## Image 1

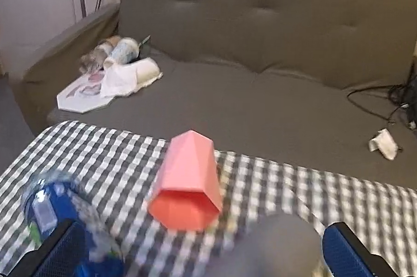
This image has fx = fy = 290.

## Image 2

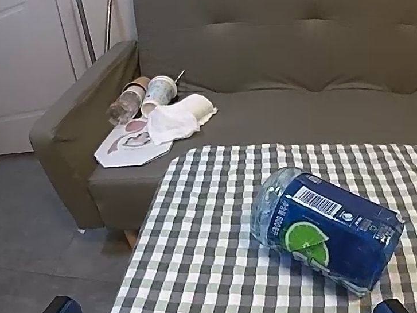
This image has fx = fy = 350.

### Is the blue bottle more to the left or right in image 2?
right

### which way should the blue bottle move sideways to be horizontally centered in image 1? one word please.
right

